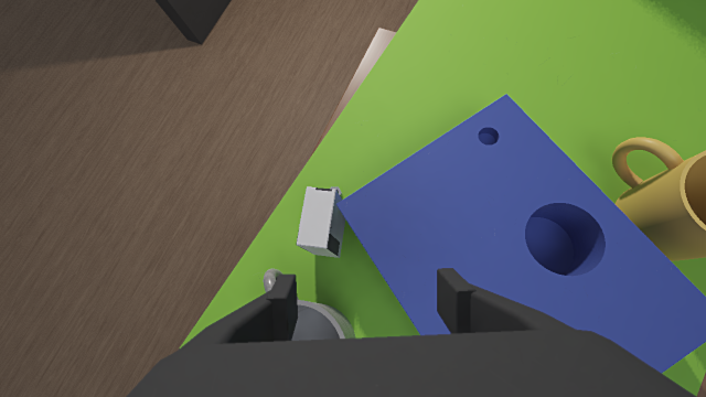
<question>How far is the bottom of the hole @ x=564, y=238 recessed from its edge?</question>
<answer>4.6 cm</answer>
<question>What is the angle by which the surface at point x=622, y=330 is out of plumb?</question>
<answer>90 deg</answer>
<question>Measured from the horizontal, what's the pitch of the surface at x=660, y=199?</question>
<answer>90 deg</answer>
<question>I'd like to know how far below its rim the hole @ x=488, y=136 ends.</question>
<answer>1.1 cm</answer>
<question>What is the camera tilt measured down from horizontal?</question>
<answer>71 deg</answer>
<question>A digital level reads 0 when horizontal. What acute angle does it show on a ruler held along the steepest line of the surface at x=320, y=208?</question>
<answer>0 deg</answer>
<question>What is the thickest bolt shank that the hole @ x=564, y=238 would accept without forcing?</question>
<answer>5.4 cm</answer>
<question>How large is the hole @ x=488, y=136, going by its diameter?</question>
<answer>1.7 cm</answer>
